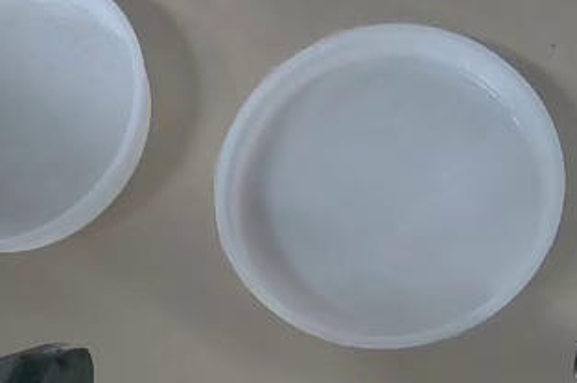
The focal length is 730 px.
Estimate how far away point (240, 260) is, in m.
0.14
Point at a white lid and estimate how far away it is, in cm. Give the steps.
Pixel: (389, 170)
Edges: (216, 185), (563, 185)
Size in pixels = 563 − 216 = 347 px
Actual size ≈ 6.7 cm
Distance from the camera = focal length × actual size ÷ size in pixels = 730 × 6.7 ÷ 347 = 14.1 cm
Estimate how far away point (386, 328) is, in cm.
13.6
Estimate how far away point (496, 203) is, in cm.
13.7
